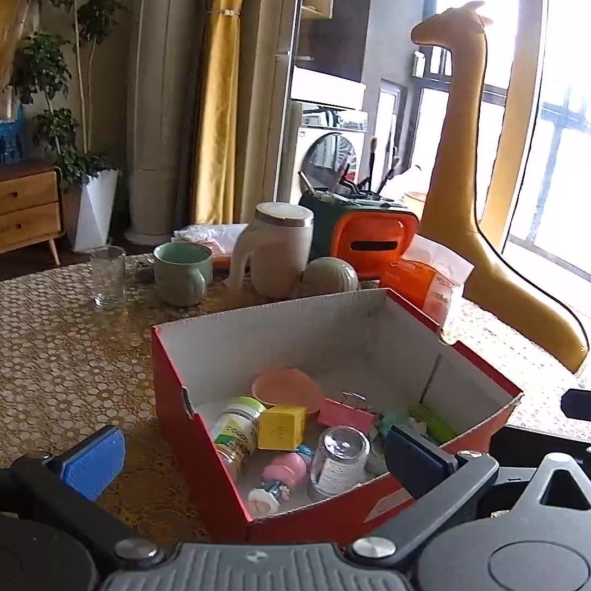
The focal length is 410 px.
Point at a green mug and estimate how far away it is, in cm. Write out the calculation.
Position in the image: (183, 273)
Opposite edges: (154, 275), (212, 272)
Span in the image = sqrt((212 - 154)**2 + (275 - 272)**2) = 58 px
True span ~ 8.2 cm
Distance = focal length * true span / span in the image = 410 * 8.2 / 58 = 58.0 cm
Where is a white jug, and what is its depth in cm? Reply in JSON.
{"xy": [278, 249], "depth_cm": 58.2}
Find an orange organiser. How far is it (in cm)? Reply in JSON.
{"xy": [370, 234], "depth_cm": 64.4}
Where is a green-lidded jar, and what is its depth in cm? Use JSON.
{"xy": [237, 426], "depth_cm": 33.7}
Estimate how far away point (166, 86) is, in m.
1.562
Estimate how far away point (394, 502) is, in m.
0.266
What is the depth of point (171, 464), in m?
0.353
